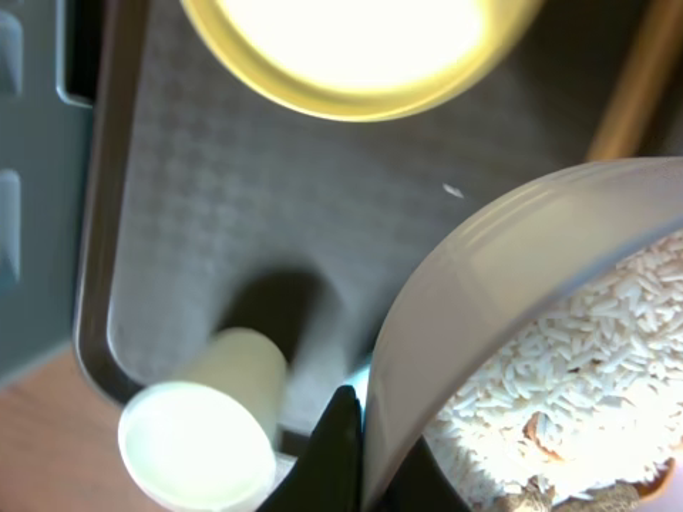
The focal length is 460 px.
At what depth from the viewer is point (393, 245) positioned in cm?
27.6

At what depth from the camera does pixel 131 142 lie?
0.276 meters

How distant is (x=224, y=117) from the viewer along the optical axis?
0.873 feet

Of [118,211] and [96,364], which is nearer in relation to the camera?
[118,211]

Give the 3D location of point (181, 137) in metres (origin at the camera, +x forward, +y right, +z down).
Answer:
(0.272, -0.093, -0.069)

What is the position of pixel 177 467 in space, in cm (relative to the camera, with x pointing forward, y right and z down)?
(24.3, -8.5, 11.0)

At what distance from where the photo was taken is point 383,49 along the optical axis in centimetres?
24.5

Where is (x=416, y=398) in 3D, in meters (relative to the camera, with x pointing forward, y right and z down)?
(0.071, 0.012, 0.022)

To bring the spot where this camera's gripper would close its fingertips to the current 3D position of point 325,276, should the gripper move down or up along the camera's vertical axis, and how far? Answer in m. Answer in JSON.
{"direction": "up", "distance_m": 0.022}

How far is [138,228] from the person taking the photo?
0.954 ft

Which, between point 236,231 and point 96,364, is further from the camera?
point 96,364

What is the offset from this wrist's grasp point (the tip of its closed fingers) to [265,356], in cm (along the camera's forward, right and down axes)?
(18.6, -5.0, 2.6)

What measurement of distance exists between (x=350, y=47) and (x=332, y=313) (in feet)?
0.511

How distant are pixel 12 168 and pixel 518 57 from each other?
0.856 feet

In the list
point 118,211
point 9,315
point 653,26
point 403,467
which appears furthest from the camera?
point 118,211

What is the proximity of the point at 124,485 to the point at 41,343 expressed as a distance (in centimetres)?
14.3

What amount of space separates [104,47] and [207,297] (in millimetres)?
154

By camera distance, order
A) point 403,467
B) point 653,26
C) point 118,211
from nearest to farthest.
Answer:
point 403,467
point 653,26
point 118,211

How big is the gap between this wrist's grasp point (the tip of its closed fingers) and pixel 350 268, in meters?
0.190

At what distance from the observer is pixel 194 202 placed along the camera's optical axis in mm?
282

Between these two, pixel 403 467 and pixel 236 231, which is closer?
pixel 403 467

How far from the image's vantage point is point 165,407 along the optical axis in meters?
0.230

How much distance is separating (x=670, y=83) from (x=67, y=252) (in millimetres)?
351

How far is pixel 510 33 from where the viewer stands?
23.3 centimetres

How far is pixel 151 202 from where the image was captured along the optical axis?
0.935 ft

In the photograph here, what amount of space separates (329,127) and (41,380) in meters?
0.274

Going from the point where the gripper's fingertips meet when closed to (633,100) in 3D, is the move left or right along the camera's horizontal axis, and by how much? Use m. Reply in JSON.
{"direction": "right", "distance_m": 0.152}
